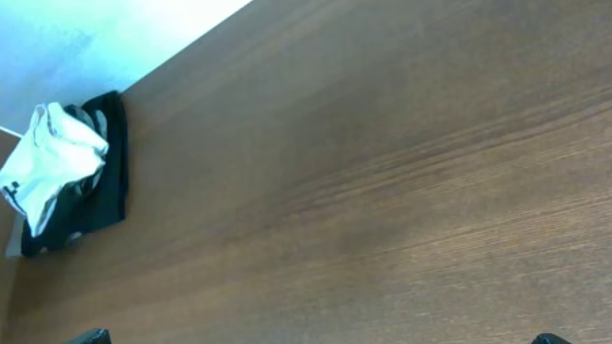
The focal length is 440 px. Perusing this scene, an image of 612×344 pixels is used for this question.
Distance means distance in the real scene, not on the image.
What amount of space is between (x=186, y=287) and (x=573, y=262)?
0.460m

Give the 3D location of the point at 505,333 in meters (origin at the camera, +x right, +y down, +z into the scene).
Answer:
(0.159, 0.129, 0.338)

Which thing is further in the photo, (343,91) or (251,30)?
(251,30)

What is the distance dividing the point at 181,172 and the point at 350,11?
0.351 meters

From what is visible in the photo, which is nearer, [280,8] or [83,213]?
[280,8]

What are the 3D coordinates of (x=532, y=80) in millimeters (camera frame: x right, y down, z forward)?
(210, -84, 403)

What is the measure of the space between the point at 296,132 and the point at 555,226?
1.068ft

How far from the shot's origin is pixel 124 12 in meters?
0.768

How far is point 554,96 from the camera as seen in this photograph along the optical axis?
0.384 meters

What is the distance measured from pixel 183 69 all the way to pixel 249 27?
0.162 metres

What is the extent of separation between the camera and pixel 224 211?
600 mm

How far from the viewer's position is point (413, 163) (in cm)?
44.8

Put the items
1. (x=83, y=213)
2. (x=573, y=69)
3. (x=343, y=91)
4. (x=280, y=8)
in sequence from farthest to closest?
(x=83, y=213), (x=280, y=8), (x=343, y=91), (x=573, y=69)

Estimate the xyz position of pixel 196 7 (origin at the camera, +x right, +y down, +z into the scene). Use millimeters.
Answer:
(-186, -279, 765)

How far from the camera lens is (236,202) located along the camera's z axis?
1.946 feet

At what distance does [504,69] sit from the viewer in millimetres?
425

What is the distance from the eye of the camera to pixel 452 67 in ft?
1.520

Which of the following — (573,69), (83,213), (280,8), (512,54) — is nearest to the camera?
(573,69)

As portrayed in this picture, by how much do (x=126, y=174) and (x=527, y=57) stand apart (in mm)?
664

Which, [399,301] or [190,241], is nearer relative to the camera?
[399,301]

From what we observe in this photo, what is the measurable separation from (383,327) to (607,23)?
0.336m

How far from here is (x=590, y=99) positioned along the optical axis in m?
0.364

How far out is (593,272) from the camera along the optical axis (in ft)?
1.039
